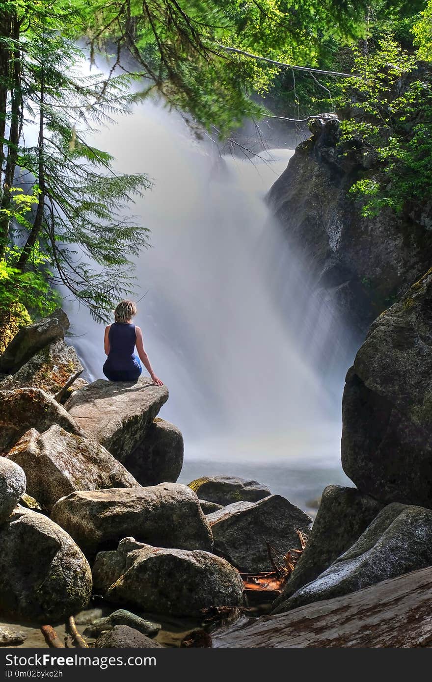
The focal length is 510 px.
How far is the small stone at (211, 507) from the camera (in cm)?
648.8
